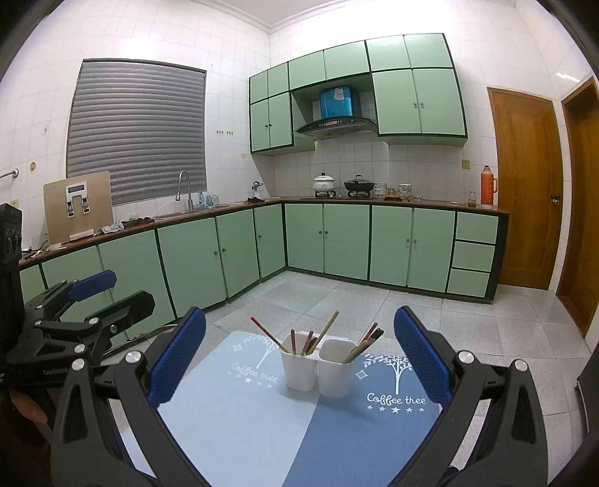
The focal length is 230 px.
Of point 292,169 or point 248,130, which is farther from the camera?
point 292,169

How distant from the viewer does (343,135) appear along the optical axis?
2.336 metres

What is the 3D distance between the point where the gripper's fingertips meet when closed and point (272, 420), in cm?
39.6

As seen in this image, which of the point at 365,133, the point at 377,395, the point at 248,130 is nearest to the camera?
the point at 377,395

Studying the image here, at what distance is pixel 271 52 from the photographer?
8.138 ft

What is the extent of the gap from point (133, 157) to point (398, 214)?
229.6 centimetres

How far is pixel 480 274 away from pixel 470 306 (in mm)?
279

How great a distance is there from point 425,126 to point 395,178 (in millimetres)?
722

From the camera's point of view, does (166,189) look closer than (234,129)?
Yes

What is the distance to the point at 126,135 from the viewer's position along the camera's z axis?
53.51 inches

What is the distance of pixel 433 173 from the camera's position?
1.915 m

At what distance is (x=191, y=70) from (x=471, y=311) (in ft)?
11.290

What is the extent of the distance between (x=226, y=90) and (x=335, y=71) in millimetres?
1255

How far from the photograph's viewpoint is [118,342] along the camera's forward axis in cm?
107.5

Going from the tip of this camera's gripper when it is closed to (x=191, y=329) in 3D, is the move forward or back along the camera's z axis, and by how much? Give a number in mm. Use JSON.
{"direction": "back", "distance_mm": 33}

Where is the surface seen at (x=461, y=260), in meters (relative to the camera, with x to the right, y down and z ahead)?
(1.283, 0.124, 1.505)

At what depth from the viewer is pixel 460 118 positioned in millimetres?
1283

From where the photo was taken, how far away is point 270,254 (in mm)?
2299

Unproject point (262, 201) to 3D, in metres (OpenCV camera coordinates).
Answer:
(-0.378, -0.433, 2.231)

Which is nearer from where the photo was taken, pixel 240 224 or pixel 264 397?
pixel 264 397

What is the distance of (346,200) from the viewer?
1.974 m

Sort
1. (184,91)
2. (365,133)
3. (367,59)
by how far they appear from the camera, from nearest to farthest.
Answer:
(367,59)
(184,91)
(365,133)

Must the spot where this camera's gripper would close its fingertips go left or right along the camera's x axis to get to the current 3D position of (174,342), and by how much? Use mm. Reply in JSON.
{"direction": "left", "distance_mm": 56}

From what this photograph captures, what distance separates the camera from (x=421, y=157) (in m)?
1.941

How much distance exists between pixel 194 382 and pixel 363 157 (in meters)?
2.432

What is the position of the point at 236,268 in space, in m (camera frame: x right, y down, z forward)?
(-0.552, 0.199, 1.904)

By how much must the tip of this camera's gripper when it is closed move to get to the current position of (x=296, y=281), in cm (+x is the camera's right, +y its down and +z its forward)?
(-4.5, 32.2, 214.2)
